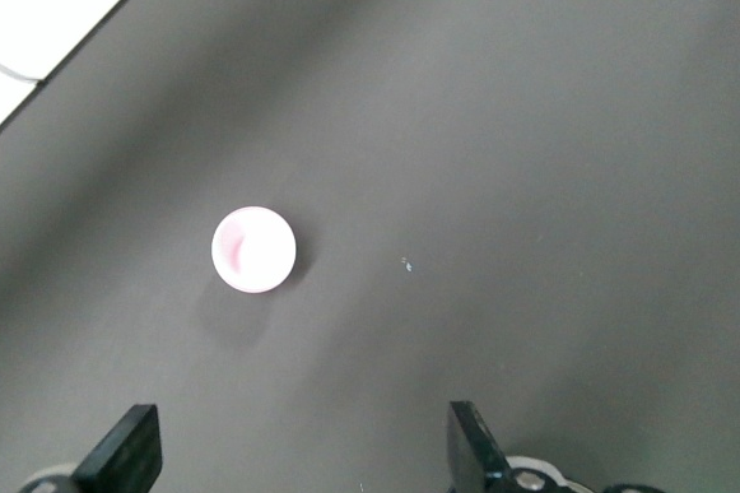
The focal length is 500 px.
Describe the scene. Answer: A plain grey surface fills most of the view, with a small, round, pale pink cup-like object left of center. Two dark gripper fingers show at the bottom edge, and a bright white area is visible in the top left corner. Soft shadows fall across the surface, which has a few tiny light specks.
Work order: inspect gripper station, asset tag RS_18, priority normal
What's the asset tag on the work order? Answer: RS_18
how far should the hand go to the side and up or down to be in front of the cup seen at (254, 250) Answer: 7.1 cm left, 3.2 cm up
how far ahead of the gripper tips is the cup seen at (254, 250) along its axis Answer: 32.5 cm
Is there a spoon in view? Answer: No, there's no spoon.
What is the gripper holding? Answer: The gripper isn't holding anything; its jaws are open and empty.
